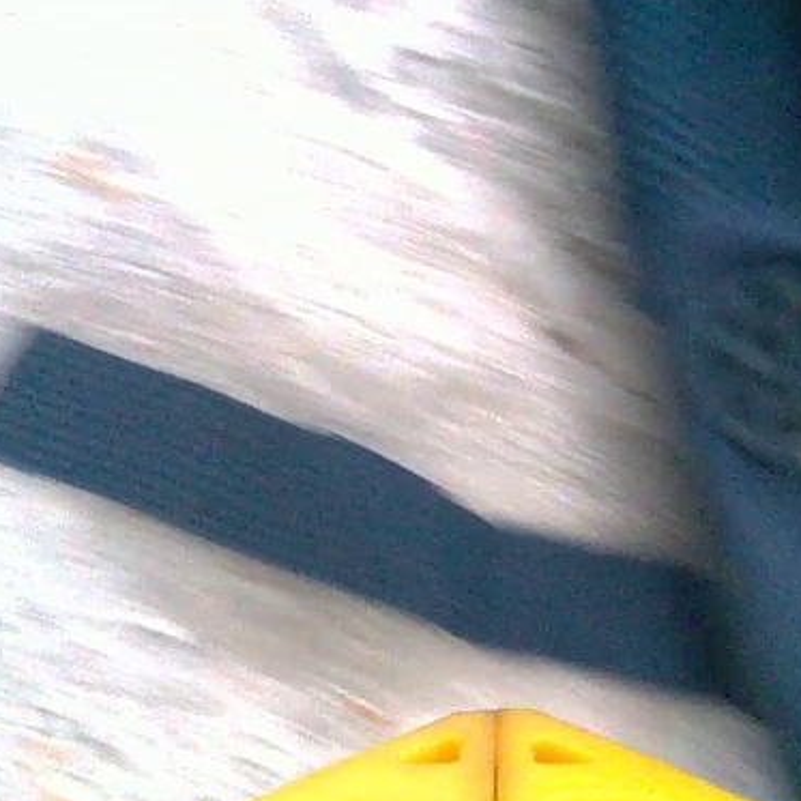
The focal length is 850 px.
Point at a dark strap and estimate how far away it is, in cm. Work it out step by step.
Location: (284, 494)
Endpoints: (2, 387), (699, 650)
Size in pixels = √((699 - 2)² + (650 - 387)²) = 745 px
Physical size ≈ 13.6 cm
Distance from the camera = focal length × physical size / size in pixels = 850 × 13.6 / 745 = 15.5 cm
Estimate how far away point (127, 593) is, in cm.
14.5
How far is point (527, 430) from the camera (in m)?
0.164
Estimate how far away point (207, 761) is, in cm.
14.1
